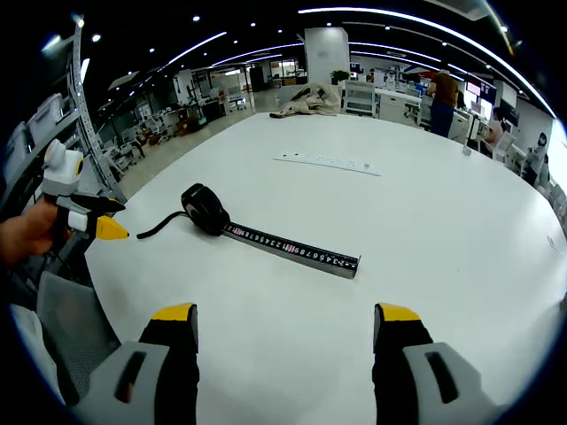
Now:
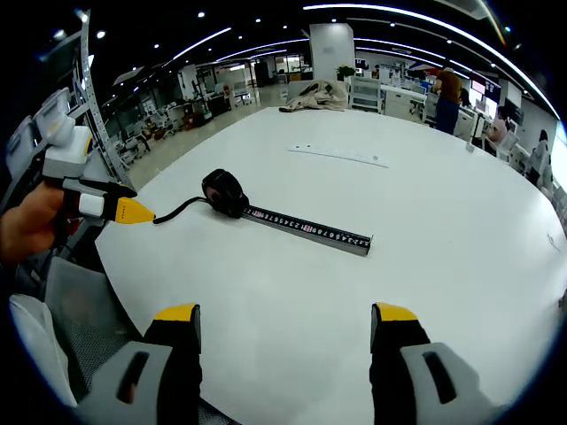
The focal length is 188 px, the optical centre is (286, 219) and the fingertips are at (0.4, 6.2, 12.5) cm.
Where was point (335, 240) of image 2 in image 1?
[319, 261]
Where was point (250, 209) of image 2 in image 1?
[230, 226]
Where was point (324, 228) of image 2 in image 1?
[307, 248]
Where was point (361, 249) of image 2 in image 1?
[348, 272]
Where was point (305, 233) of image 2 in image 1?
[287, 253]
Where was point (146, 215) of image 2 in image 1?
[122, 233]
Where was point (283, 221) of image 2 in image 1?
[263, 240]
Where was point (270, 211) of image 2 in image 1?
[251, 228]
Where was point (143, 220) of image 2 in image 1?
[120, 237]
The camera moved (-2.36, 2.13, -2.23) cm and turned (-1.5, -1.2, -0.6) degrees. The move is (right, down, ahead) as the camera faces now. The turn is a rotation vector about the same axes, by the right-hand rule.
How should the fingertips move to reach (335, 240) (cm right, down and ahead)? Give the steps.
In image 1: (319, 261)
Lens distortion: too large to triangulate
Estimated depth ≈ 27.8 cm
Right of the camera ≈ 7.4 cm
Down from the camera ≈ 3.2 cm
From the fingertips = (right, down, depth) − fingertips = (7.4, 3.2, 27.8) − (0.4, 6.2, 12.5) = (7.0, -3.0, 15.3) cm
Between the fingers? no
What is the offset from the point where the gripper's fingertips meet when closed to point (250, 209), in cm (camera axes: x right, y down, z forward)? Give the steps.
In image 1: (230, 226)
Lens distortion: small
Corrected for the turn = (230, 226) rotated by (1.5, 1.2, 0.6) degrees = (234, 220)
Shift in x = 234 − 250 = -16 px
Pixels from centre = 234 − 286 = -52 px
Depth = (focal length × move right − pixels from centre × move ahead) / shift = (188 × (-2.36) − (-52) × (-2.23)) / (-16) = (-443.68 − 115.96) / (-16) = -559.64 / (-16) = 35.0 cm
Right of the camera ≈ -6.9 cm
Down from the camera ≈ -1.9 cm
From the fingertips = (right, down, depth) − fingertips = (-6.9, -1.9, 35.0) − (0.4, 6.2, 12.5) = (-7.3, -8.1, 22.5) cm
Between the fingers? no
